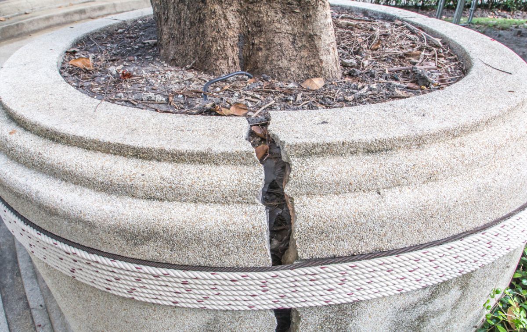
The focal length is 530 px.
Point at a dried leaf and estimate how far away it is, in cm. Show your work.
Pixel: (232, 110)
Edge pixels: (214, 111), (247, 109)
Span in pixels = √((247 - 214)² + (111 - 109)²) = 33 px
True span ≈ 8.1 cm
Distance = focal length × true span / span in pixels = 530 × 8.1 / 33 = 130.1 cm
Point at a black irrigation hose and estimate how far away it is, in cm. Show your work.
Pixel: (221, 79)
Edge pixels: (201, 94), (246, 71)
Span in pixels = √((246 - 201)² + (94 - 71)²) = 51 px
True span ≈ 12.9 cm
Distance = focal length × true span / span in pixels = 530 × 12.9 / 51 = 134.1 cm
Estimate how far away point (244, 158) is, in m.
1.056
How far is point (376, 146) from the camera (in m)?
1.066
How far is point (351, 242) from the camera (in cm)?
104.9
